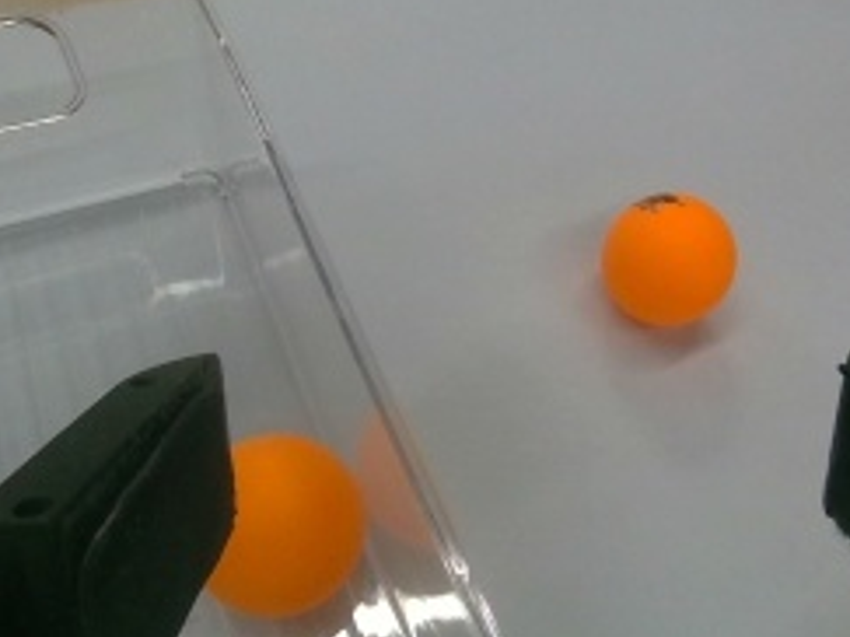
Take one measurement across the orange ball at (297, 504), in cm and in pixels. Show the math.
Physical size ≈ 3.9 cm
Opposite edges: (279, 616), (308, 440)
Size in the image = √((308 − 279)² + (616 − 440)²) = 178 px
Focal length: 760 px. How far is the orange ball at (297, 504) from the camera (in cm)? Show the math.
Distance from the camera = focal length × physical size ÷ size in the image = 760 × 3.9 ÷ 178 = 16.7 cm
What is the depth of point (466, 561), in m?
0.197
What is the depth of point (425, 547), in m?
0.198
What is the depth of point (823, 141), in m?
0.301
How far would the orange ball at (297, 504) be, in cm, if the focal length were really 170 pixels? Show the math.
Distance from the camera = focal length × physical size ÷ size in the image = 170 × 3.9 ÷ 178 = 3.7 cm
